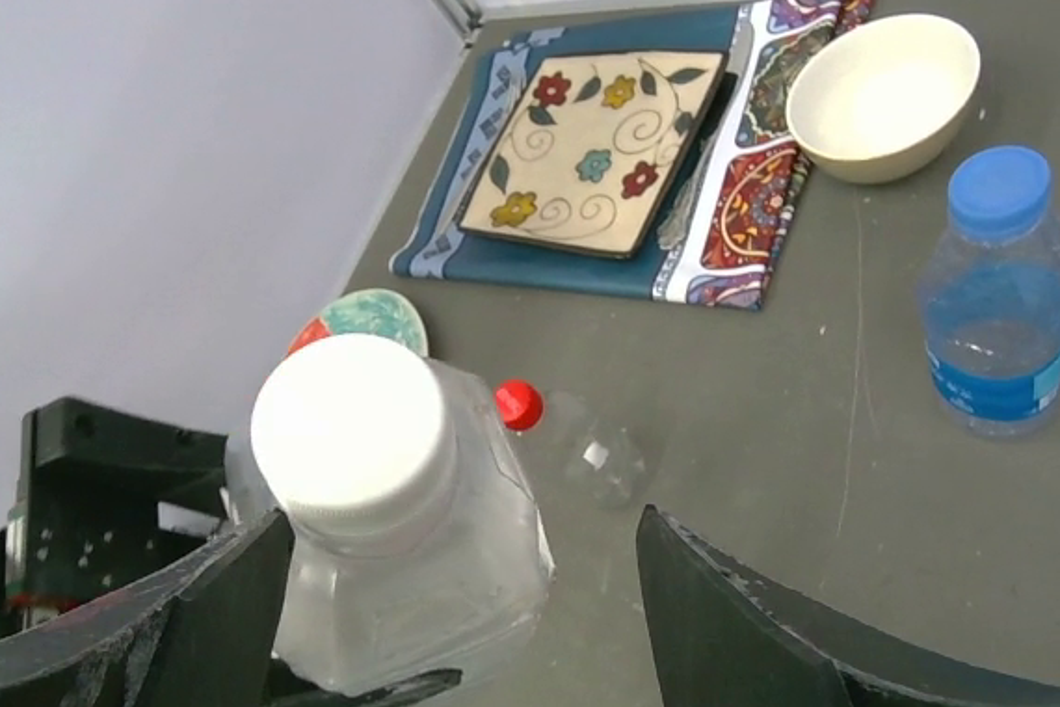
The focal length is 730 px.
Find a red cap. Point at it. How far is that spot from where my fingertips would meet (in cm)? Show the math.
Where the fingertips would meet: pixel (463, 525), depth ~ 14.9 cm
Red cap: pixel (521, 402), depth ~ 43.8 cm
Ahead = object depth - fingertip depth = 43.8 - 14.9 = 28.9 cm
Right of the fingertips ~ 2.8 cm
Down from the fingertips ~ -3.4 cm
Straight-line distance = sqrt(ahead**2 + right**2 + down**2) = sqrt(28.9**2 + 2.8**2 + (-3.4)**2) = 29.2 cm
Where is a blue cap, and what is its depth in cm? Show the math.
Location: (999, 192)
Edges: (1000, 147), (1000, 242)
Apparent size = 242 - 147 = 95 px
Real size ~ 3.6 cm
Distance = focal length * real size / apparent size = 730 * 3.6 / 95 = 27.7 cm
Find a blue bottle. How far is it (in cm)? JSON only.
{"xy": [995, 285], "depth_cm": 30.3}
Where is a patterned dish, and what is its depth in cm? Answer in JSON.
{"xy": [596, 140], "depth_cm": 68.4}
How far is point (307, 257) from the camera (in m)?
0.866
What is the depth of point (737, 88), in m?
0.628
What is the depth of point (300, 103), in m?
0.805
